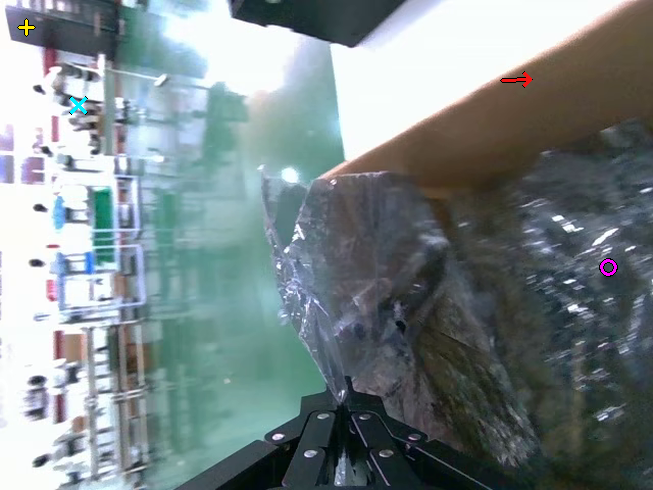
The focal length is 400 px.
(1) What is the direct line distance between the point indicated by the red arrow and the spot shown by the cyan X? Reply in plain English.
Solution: Straight-line distance, the point indicated by the red arrow to the spot shown by the cyan X: 5.307 metres.
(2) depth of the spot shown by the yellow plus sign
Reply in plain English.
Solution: In camera coordinates, the spot shown by the yellow plus sign has a depth of 6.179 metres.
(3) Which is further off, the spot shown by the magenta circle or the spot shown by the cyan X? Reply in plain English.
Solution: Of the pair the spot shown by the magenta circle and the spot shown by the cyan X, the one farther out is the spot shown by the cyan X.
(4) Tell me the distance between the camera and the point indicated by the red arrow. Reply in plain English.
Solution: Measured from the camera, the point indicated by the red arrow is 0.173 metres away.
